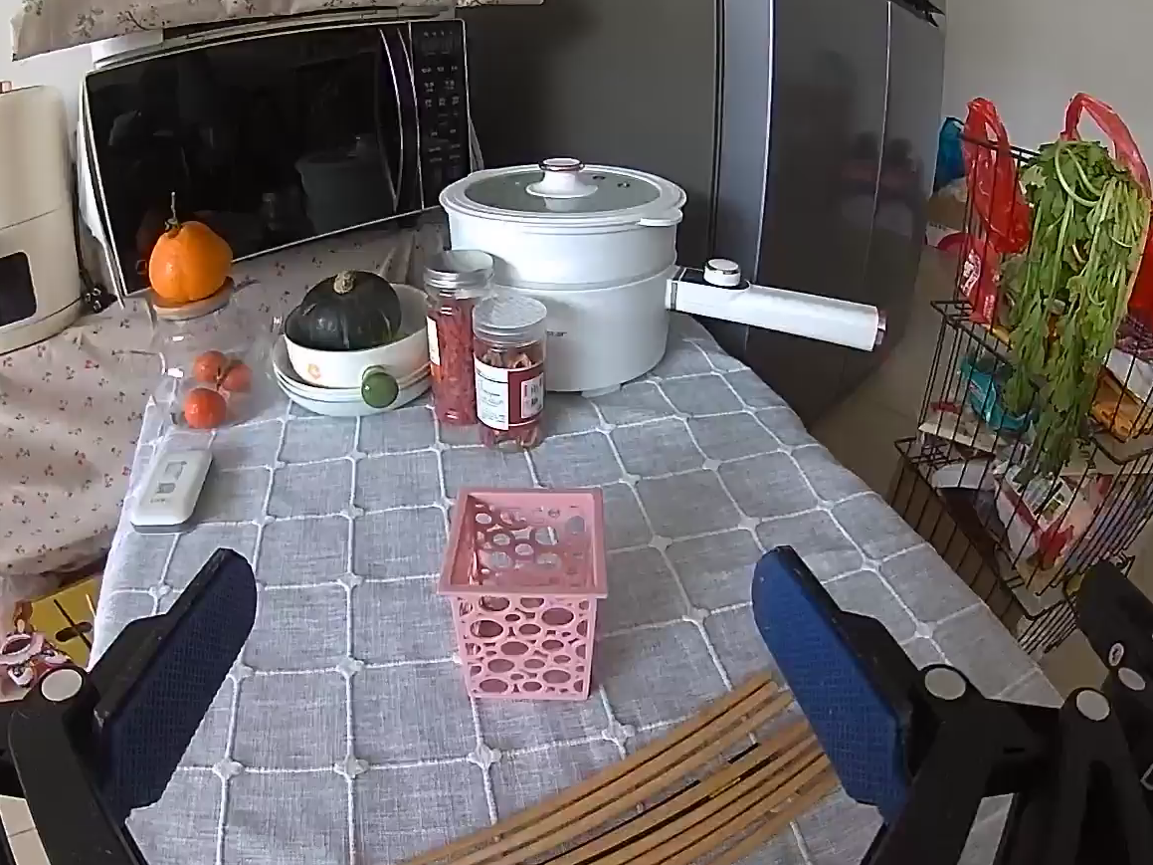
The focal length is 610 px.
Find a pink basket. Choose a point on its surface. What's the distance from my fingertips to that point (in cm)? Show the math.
Where the fingertips would meet: pixel (505, 545), depth ≈ 13.1 cm
Pink basket: pixel (526, 554), depth ≈ 33.9 cm
Ahead = object depth - fingertip depth = 33.9 - 13.1 = 20.8 cm
Right of the fingertips ≈ 1.2 cm
Down from the fingertips ≈ 6.1 cm
Total distance = √(ahead² + right² + down²) = √(20.8² + 1.2² + 6.1²) = 21.7 cm
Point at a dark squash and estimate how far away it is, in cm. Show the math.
Pixel: (349, 313)
Edges: (292, 310), (401, 310)
Span in pixels = 401 - 292 = 109 px
Actual span ≈ 10.4 cm
Depth = focal length · actual span / span in pixels = 610 · 10.4 / 109 = 58.2 cm
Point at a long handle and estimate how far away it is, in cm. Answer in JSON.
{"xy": [858, 325], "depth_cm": 47.9}
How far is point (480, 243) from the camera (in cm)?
51.1
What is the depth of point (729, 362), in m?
0.608
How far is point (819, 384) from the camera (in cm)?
93.6
